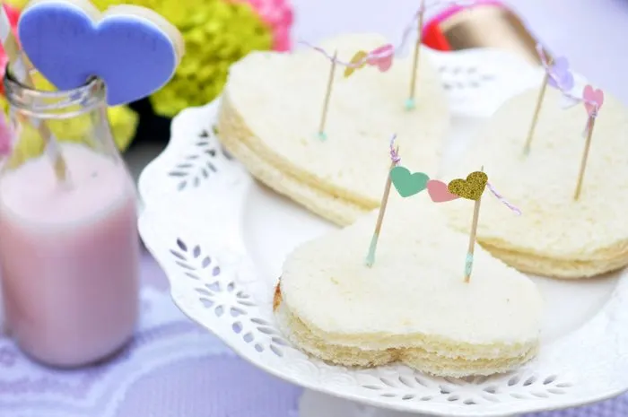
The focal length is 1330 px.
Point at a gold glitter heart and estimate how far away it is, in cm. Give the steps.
Position in the image: (469, 186)
Edge pixels: (449, 191), (487, 181)
Apparent span = √((487 − 449)² + (191 − 181)²) = 39 px
Actual span ≈ 1.3 cm
Distance from the camera = focal length × actual span / apparent span = 1330 × 1.3 / 39 = 44.3 cm
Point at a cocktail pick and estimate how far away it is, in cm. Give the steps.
Position in the image: (383, 203)
Edge pixels: (369, 266), (396, 134)
Apparent span = √((396 − 369)² + (266 − 134)²) = 135 px
Actual span ≈ 4.6 cm
Distance from the camera = focal length × actual span / apparent span = 1330 × 4.6 / 135 = 45.3 cm
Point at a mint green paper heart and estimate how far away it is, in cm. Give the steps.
Position in the image: (408, 181)
Edge pixels: (390, 176), (426, 186)
Apparent span = √((426 − 390)² + (186 − 176)²) = 37 px
Actual span ≈ 1.3 cm
Distance from the camera = focal length × actual span / apparent span = 1330 × 1.3 / 37 = 46.7 cm
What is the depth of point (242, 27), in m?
0.61
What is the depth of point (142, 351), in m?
0.56
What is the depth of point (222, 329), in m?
0.45
